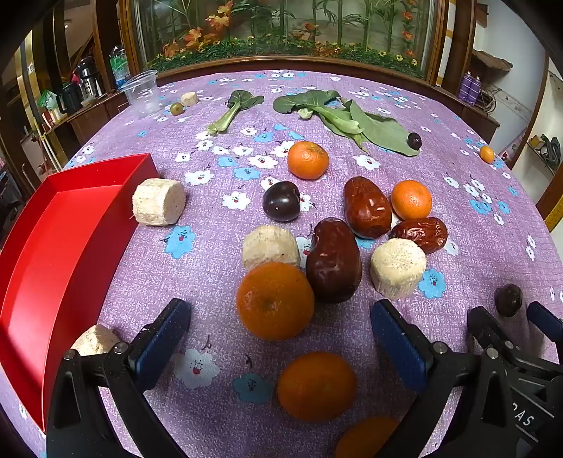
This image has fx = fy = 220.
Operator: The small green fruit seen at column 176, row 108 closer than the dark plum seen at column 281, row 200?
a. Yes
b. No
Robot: b. No
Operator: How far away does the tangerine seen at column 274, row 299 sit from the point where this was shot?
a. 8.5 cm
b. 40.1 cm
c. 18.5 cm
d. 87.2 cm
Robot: a. 8.5 cm
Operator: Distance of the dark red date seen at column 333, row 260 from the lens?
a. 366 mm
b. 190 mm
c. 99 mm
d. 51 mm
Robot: c. 99 mm
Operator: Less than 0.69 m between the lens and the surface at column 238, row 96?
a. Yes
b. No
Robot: a. Yes
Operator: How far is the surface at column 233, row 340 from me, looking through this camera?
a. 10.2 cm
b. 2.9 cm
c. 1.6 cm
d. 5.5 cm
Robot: a. 10.2 cm
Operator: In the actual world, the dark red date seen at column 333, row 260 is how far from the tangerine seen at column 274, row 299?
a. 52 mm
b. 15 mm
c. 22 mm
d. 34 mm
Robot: d. 34 mm
